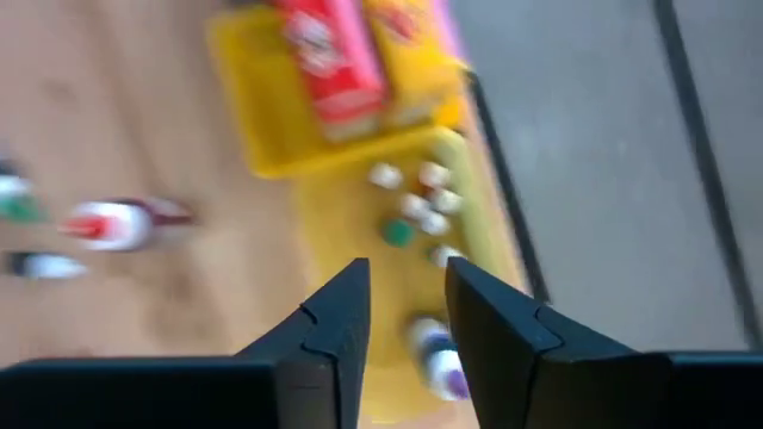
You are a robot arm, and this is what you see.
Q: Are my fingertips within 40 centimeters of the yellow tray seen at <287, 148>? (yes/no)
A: yes
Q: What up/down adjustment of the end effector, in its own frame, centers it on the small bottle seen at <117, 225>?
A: Go 3 centimeters down.
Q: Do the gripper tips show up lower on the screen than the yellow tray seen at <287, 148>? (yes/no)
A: Yes.
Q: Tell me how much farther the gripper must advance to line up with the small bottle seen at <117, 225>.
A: 12 centimeters along the approach axis.
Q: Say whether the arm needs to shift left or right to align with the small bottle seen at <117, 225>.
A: Left!
